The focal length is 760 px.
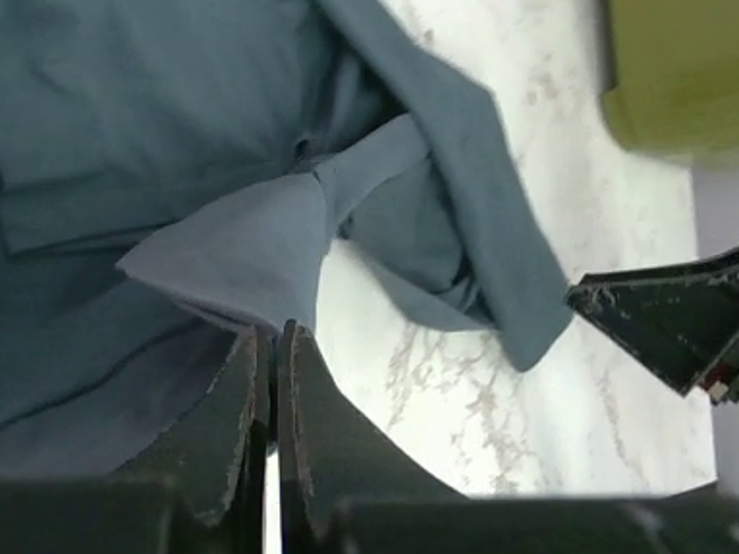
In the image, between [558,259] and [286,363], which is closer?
[286,363]

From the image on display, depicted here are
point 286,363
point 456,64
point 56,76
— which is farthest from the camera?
point 456,64

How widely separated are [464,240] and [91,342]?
0.884 feet

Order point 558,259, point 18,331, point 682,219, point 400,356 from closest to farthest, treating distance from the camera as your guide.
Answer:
1. point 18,331
2. point 400,356
3. point 558,259
4. point 682,219

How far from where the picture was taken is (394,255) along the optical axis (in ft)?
1.636

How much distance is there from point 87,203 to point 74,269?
34 mm

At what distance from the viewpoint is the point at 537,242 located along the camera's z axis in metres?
0.597

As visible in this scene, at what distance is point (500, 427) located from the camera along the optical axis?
0.587m

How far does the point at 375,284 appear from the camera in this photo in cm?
50.6

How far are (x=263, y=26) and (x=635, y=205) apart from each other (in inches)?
17.53

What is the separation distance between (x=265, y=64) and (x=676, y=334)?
28.0cm

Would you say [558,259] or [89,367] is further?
[558,259]

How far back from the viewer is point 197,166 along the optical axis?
0.413m

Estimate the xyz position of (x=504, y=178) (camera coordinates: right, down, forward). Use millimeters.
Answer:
(95, -71, 551)

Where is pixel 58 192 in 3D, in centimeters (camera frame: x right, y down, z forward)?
(-15.2, -4.2, 35.5)

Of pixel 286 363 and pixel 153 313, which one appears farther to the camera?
pixel 153 313

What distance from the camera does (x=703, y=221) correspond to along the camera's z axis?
0.889m

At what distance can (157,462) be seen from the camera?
79mm

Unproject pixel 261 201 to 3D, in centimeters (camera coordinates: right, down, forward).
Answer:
(-3.7, -2.6, 25.7)

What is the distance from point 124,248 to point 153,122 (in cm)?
7.4

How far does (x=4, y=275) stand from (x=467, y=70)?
388mm

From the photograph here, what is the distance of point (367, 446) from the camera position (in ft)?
0.281

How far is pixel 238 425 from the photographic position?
0.091 metres
